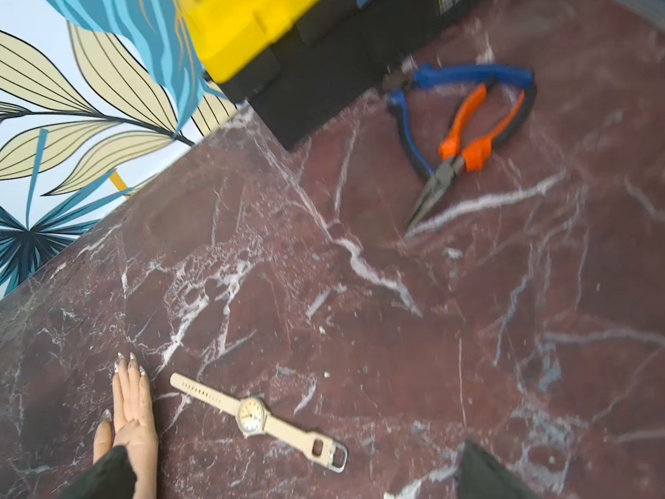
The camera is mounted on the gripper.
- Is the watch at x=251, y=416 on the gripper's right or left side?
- The watch at x=251, y=416? left.
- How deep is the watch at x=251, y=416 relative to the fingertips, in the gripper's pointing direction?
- About 17.2cm, forward only.
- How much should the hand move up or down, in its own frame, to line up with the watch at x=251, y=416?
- Move 17.8cm down.
